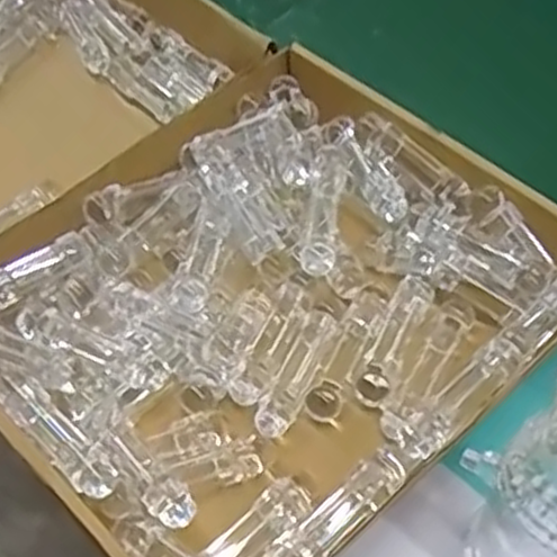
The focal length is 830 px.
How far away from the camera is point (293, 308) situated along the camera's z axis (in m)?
0.50

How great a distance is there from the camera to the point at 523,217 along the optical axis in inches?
19.49

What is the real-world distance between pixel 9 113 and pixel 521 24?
538 mm

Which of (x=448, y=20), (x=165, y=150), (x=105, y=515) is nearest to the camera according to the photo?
(x=105, y=515)

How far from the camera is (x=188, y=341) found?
1.595ft

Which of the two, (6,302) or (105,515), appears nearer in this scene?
(105,515)

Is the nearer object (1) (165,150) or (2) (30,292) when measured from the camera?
(2) (30,292)

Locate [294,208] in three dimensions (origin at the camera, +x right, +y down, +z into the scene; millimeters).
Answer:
(10, -45, 555)

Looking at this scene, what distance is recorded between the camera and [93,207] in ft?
1.73

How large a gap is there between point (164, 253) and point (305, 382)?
0.13 meters

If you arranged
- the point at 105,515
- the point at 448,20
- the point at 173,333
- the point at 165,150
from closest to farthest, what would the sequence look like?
the point at 105,515
the point at 173,333
the point at 165,150
the point at 448,20

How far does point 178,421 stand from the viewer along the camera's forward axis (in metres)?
0.46

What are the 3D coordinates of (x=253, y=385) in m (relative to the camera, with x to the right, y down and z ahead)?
(-0.014, 0.062, 0.476)

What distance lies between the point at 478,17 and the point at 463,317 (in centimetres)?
51.8

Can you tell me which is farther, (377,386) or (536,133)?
(536,133)

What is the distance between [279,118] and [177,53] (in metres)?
0.16

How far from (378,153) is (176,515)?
271 millimetres

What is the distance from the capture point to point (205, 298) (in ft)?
1.63

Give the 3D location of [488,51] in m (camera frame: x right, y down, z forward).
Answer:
(0.222, -0.238, 0.915)

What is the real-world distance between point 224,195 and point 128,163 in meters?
0.07

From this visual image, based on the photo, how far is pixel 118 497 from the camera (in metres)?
0.43

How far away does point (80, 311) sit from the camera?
510 millimetres

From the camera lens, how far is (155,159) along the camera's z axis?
1.832 ft
